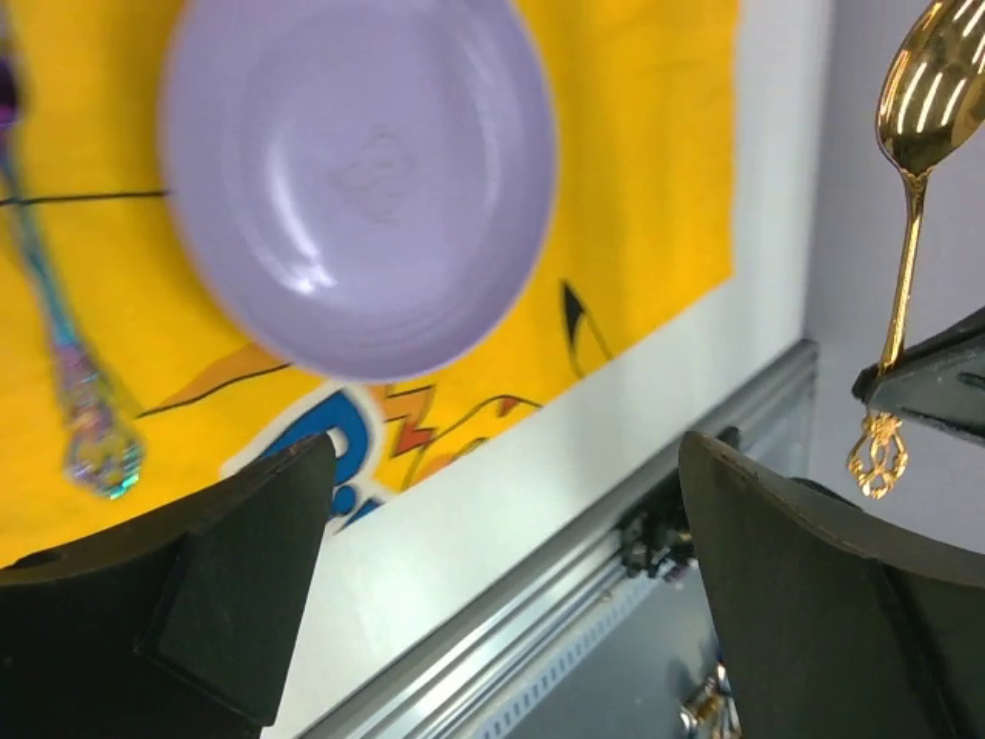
Question: Do you need to move left to be aligned with the yellow cloth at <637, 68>? (yes/no)
Answer: No.

Question: how far r the fingers from the spoon at <931, 103>
(Unit: meters)
Answer: About 0.197 meters from the spoon at <931, 103>.

Question: Say the depth of the yellow cloth. (Unit: meters)
Answer: The camera is 0.397 meters from the yellow cloth.

